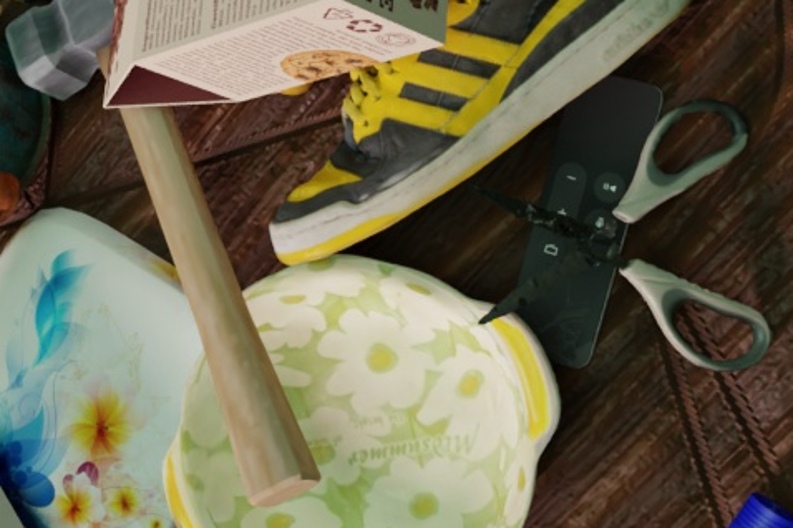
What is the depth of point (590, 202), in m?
0.76
